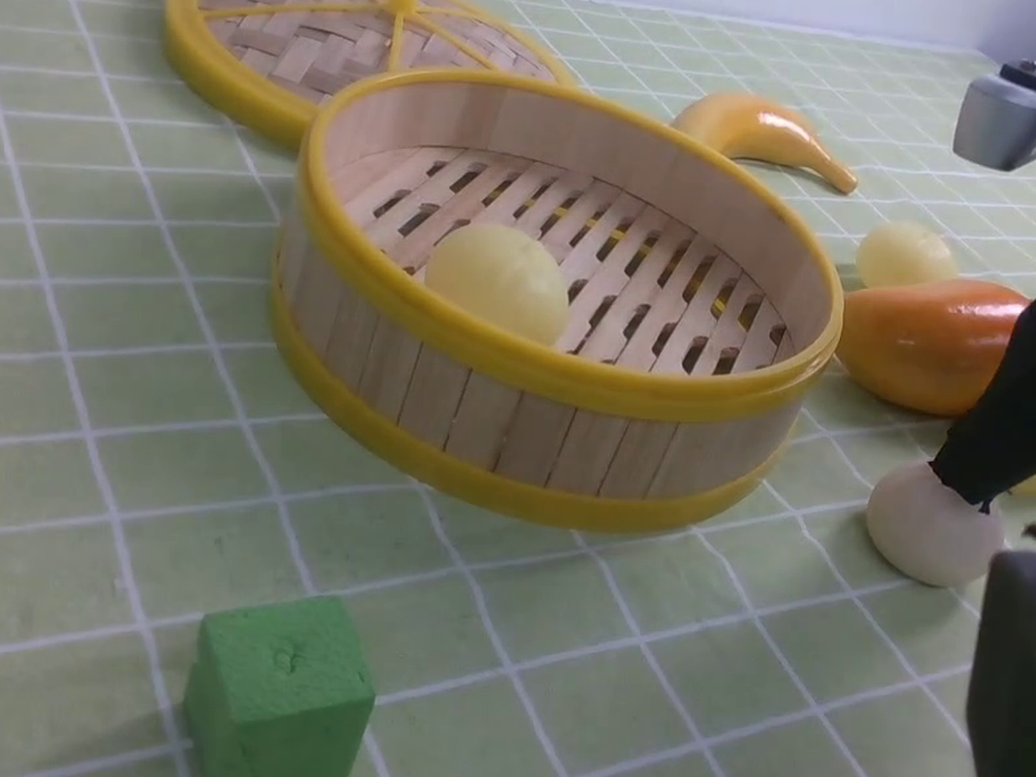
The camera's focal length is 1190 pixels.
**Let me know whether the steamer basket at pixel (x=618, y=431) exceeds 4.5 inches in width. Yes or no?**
yes

